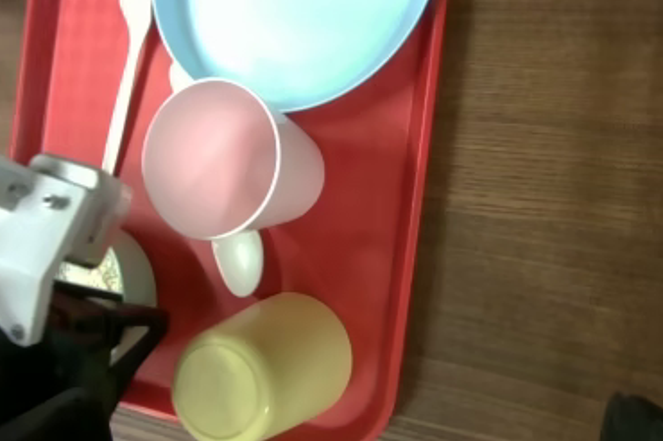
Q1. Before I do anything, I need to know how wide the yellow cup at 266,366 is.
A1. ~6.1 cm

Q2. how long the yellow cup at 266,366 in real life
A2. ~10.0 cm

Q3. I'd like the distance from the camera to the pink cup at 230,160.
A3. ~33.0 cm

